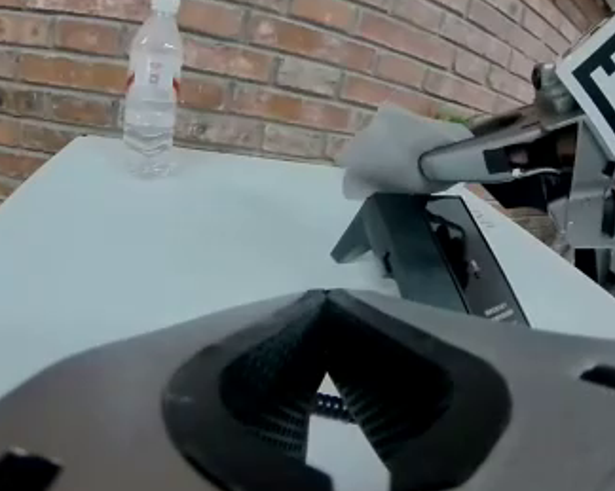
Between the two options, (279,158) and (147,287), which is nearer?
(147,287)

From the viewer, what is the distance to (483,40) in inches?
17.67

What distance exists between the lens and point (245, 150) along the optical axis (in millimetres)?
480

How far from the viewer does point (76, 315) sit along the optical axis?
0.186 meters

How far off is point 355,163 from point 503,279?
0.572 ft

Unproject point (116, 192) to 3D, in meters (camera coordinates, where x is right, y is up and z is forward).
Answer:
(-0.227, 0.051, 0.306)

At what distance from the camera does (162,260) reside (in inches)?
10.07

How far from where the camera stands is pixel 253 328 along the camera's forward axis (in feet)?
0.276

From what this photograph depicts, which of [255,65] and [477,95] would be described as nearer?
[255,65]

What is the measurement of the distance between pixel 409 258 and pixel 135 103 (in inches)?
12.78

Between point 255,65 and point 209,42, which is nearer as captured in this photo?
point 209,42

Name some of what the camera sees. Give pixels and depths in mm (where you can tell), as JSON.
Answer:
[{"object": "coiled cord", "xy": [329, 404]}, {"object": "telephone", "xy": [441, 247], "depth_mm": 231}, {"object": "cloth", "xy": [390, 152], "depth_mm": 236}]

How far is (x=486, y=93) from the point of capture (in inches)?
21.15

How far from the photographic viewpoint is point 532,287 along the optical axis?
0.350m

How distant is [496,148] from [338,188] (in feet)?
1.048

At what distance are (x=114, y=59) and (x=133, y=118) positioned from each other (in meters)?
0.163

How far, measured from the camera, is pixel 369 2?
0.359m

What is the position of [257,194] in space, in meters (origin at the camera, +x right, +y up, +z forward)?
(-0.071, 0.069, 0.396)
